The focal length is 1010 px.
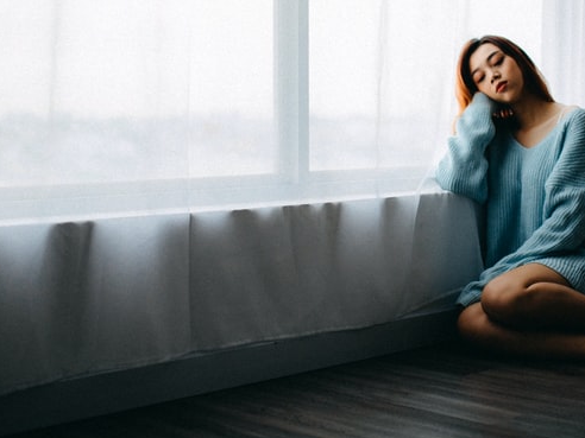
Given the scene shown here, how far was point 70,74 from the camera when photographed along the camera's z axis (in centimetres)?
207

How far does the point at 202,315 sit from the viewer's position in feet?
7.66

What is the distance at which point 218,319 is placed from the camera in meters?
2.36

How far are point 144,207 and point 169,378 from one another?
41cm

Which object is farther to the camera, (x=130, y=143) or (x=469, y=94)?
(x=469, y=94)

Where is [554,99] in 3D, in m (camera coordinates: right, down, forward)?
(0.84, -0.38, 3.16)

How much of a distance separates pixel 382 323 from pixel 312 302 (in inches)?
11.4

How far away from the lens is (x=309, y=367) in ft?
8.55

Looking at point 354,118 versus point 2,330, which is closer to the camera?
point 2,330

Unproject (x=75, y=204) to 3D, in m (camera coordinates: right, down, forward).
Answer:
(-0.44, -0.03, 2.12)

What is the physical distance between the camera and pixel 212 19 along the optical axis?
7.53ft

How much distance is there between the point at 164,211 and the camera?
7.30ft

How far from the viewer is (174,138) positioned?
222 centimetres

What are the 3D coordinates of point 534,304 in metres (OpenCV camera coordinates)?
(0.62, 0.22, 2.58)

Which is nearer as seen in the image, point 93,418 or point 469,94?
point 93,418

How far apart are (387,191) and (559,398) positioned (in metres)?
0.75

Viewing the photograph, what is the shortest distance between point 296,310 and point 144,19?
813 millimetres

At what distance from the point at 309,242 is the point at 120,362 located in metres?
0.57

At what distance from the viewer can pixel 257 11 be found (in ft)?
7.81

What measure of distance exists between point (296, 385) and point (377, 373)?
23cm

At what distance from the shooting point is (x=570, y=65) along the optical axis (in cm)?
325
